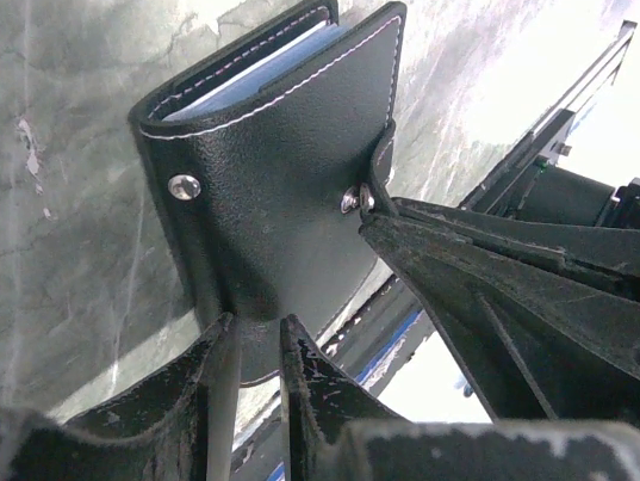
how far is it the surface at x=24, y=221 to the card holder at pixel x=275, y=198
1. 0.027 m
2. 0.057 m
2. 0.057 m
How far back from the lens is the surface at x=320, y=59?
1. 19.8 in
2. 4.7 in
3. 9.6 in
2. 4.7 in
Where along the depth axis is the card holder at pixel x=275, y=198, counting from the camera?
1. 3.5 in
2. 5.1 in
2. 5.1 in
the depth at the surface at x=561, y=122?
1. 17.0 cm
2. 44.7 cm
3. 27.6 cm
2. 44.7 cm
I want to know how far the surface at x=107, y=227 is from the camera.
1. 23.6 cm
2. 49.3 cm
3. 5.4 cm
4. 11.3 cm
4. 11.3 cm
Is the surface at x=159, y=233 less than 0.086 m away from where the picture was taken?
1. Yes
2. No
2. No
